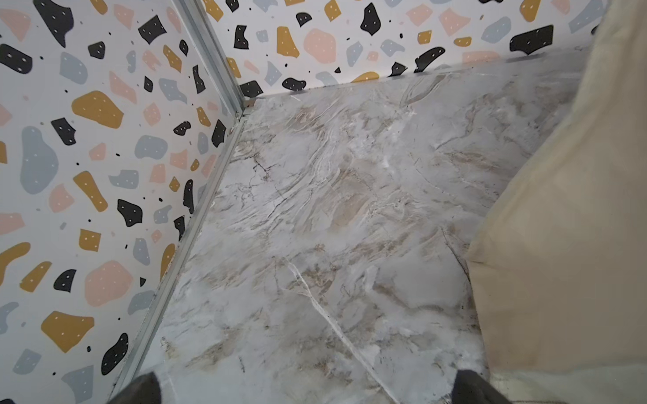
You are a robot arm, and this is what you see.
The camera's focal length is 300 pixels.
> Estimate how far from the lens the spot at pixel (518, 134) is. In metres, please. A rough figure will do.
0.39 metres
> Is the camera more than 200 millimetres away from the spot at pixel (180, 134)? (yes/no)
Yes
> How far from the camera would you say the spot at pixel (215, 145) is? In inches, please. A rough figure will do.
23 inches
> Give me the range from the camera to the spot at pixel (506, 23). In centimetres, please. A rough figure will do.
49 centimetres
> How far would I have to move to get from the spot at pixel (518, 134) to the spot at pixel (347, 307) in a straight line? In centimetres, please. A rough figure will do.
30 centimetres
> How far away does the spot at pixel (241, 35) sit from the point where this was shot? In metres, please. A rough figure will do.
0.55 metres
